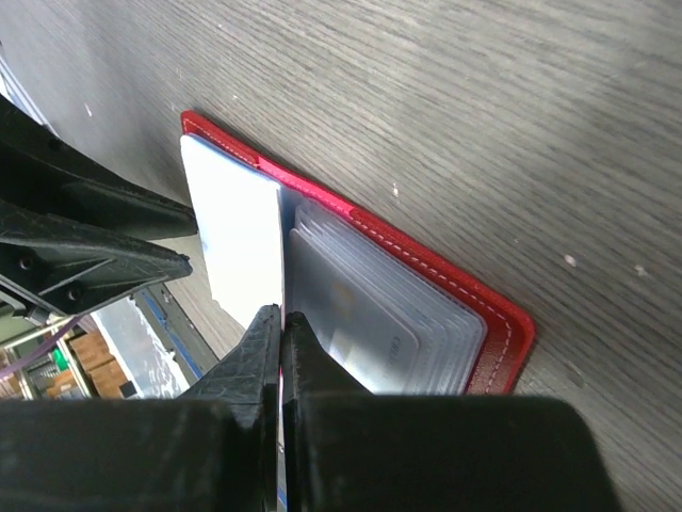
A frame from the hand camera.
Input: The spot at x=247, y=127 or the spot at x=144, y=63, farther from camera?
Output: the spot at x=144, y=63
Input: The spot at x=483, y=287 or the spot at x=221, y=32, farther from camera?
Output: the spot at x=221, y=32
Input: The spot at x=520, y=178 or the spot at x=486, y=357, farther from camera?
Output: the spot at x=486, y=357
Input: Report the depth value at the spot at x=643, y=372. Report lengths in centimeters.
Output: 9.2 centimetres
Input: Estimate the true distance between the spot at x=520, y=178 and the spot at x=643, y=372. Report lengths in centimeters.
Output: 4.3 centimetres
